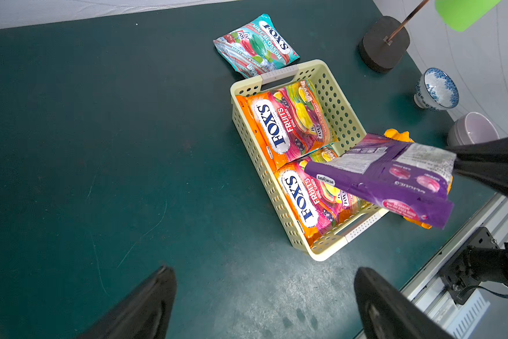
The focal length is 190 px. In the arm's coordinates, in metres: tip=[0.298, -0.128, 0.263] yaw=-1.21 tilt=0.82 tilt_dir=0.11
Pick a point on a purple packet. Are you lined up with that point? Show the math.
Purple packet: pixel (396, 174)
Spot straight below the gripper: (227, 249)
Gap right in the picture ≈ 0.140 m
Gap up in the picture ≈ 0.071 m
Picture right, in the arm's axes = (cos(yaw), sin(yaw)) = (cos(-1.21), sin(-1.21)) = (0.353, -0.936)
Picture up, in the arm's axes = (-sin(yaw), cos(yaw)) = (0.936, 0.353)
Move = gap right × picture right + gap up × picture up = 0.140 × (0.353, -0.936) + 0.071 × (0.936, 0.353) = (0.116, -0.106) m
Target = tip + move = (0.298, -0.128) + (0.116, -0.106) = (0.414, -0.234) m
Length of the move = √(0.116² + (-0.106)²) = 0.157 m
Lined up (within 0.02 m)? 0.157 ≥ 0.02, so no
